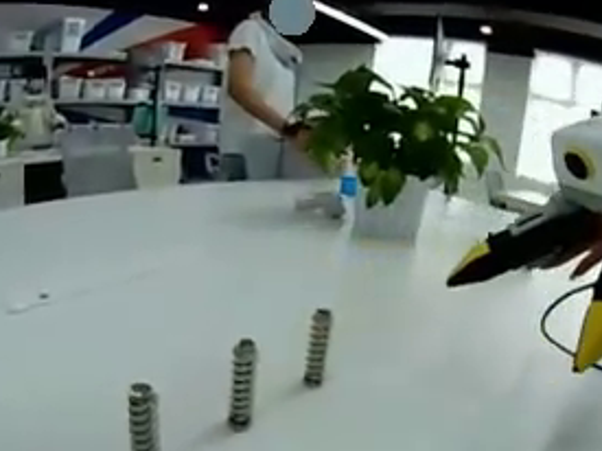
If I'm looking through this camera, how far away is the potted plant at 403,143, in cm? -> 82.2 cm
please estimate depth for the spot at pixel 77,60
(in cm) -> 529.4 cm
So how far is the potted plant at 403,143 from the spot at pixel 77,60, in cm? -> 579.9 cm
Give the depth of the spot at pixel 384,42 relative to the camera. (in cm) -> 613.2 cm
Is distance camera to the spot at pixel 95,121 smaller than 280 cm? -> nope
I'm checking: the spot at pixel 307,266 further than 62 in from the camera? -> nope
